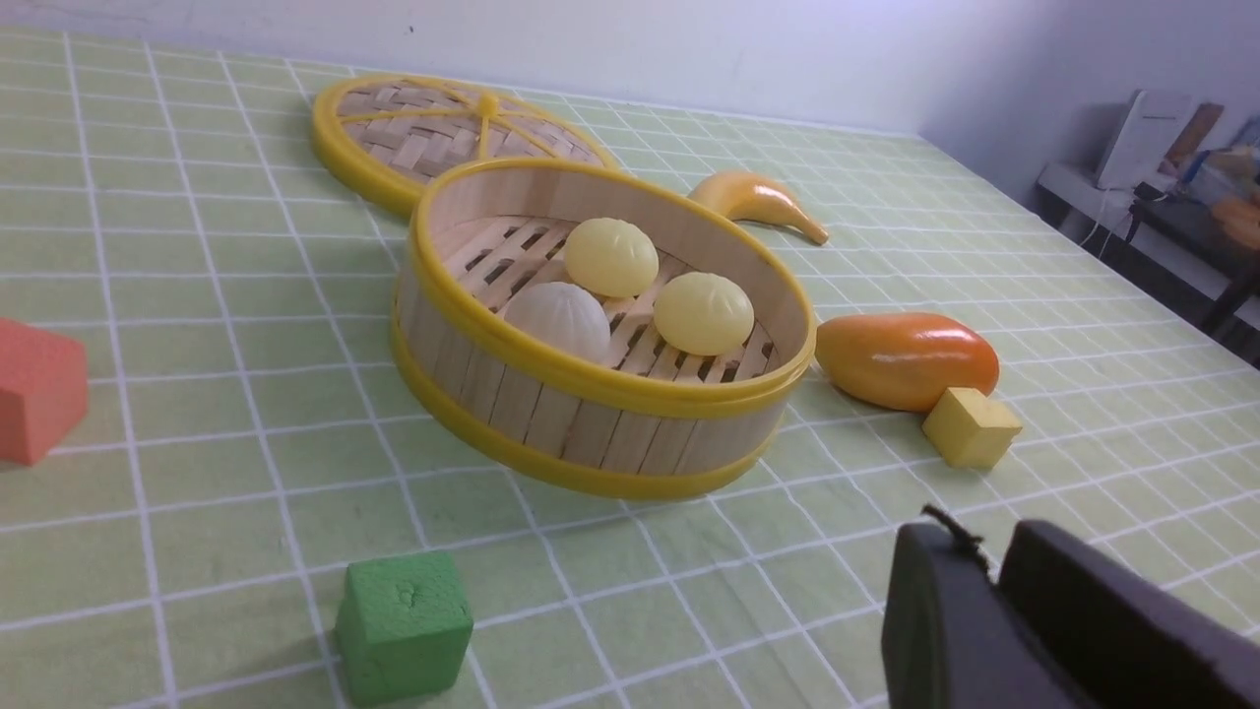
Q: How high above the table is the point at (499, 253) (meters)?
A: 0.030
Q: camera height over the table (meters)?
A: 0.264
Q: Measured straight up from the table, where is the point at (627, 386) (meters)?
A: 0.061
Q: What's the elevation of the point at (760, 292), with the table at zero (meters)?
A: 0.049
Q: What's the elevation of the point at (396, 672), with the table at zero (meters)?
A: 0.015
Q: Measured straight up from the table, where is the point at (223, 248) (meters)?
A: 0.000
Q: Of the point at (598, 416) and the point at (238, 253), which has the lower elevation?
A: point at (238, 253)
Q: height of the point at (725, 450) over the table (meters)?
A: 0.028
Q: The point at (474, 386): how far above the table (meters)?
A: 0.029
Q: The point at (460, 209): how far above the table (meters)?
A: 0.046
